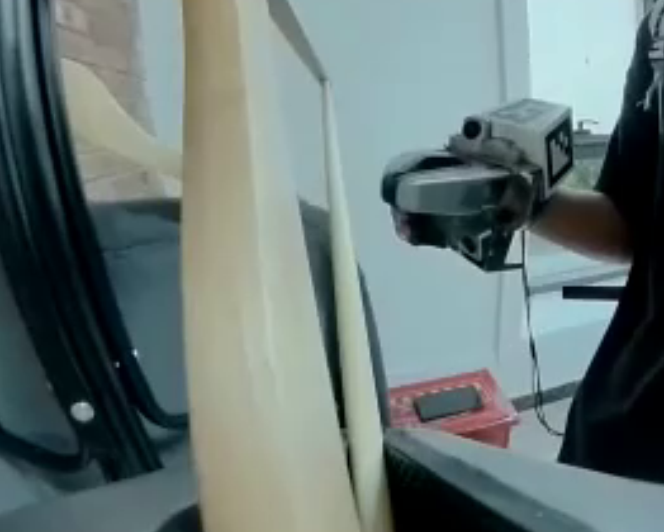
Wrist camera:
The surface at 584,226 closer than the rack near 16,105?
No
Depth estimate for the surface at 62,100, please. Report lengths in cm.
17.0 cm
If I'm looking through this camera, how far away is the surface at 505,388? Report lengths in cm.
144.4 cm
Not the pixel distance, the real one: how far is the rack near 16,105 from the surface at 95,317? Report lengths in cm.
11.6 cm
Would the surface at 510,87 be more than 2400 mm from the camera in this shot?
No
